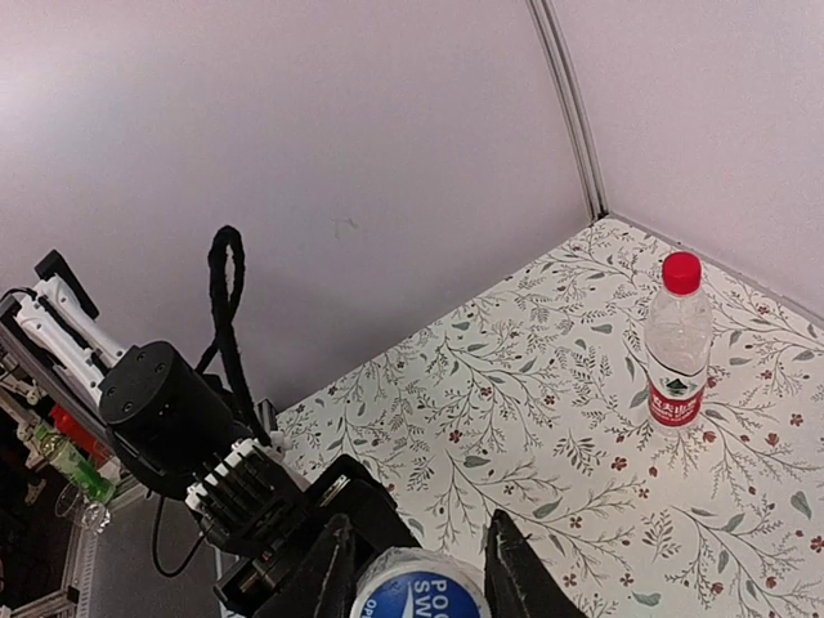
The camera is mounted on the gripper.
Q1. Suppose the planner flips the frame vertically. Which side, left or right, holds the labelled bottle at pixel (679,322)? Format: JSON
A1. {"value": "right"}

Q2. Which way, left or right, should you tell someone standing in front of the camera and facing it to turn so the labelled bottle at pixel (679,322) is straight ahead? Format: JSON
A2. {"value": "left"}

